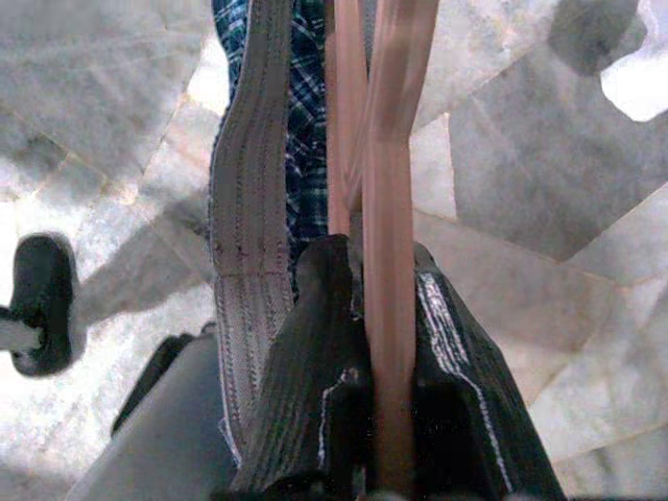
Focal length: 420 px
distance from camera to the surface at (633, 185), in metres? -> 0.71 m
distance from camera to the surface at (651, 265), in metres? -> 0.72 m
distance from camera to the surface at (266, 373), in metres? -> 0.06 m
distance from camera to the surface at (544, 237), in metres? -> 0.69 m
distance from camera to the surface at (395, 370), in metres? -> 0.06 m
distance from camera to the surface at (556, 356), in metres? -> 0.69 m
